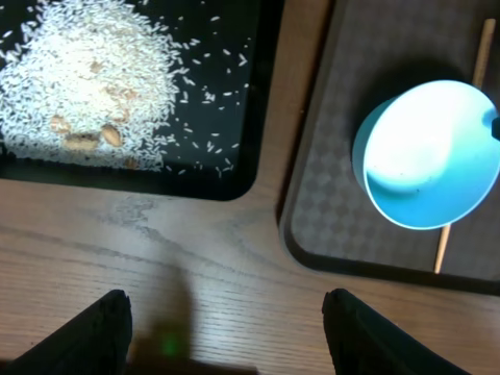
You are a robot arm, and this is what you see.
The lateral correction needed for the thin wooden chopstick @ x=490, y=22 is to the right.
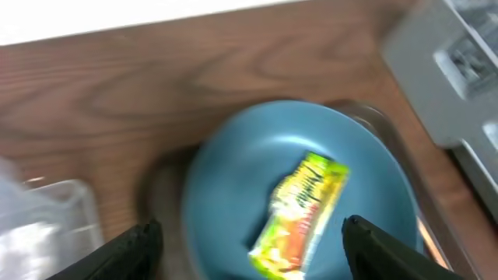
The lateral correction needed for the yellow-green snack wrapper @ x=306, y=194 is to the right.
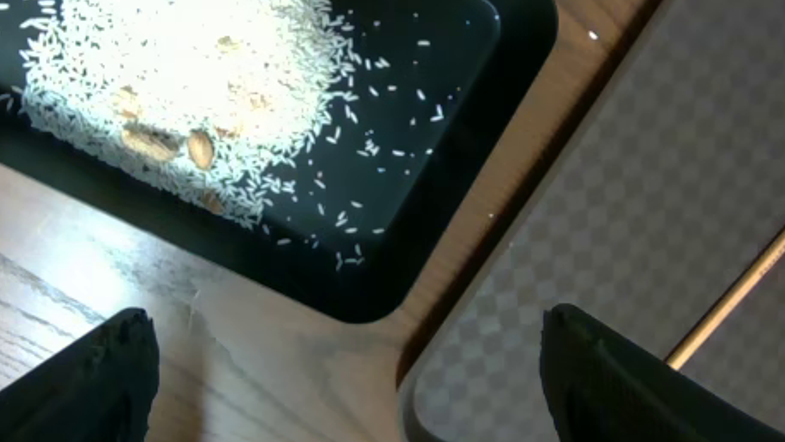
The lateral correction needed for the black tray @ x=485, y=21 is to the right.
